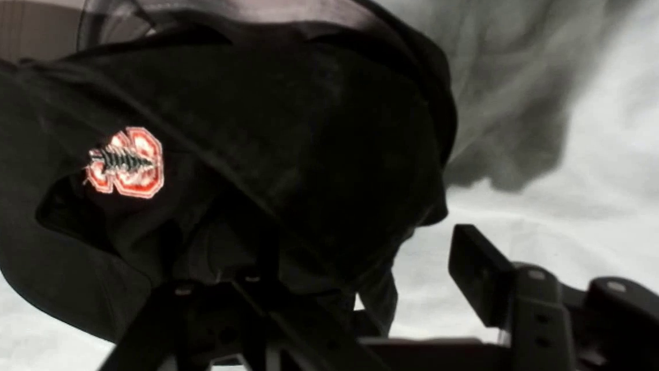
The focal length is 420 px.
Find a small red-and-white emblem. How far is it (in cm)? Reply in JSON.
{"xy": [128, 161], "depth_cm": 21.4}
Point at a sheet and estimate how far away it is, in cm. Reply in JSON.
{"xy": [583, 245], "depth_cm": 21.8}
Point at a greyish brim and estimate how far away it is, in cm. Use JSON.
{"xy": [12, 32], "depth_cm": 22.2}
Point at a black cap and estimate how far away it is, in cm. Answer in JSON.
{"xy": [335, 129], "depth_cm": 12.2}
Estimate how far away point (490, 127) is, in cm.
20.4
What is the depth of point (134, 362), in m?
0.088
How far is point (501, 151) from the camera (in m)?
0.207
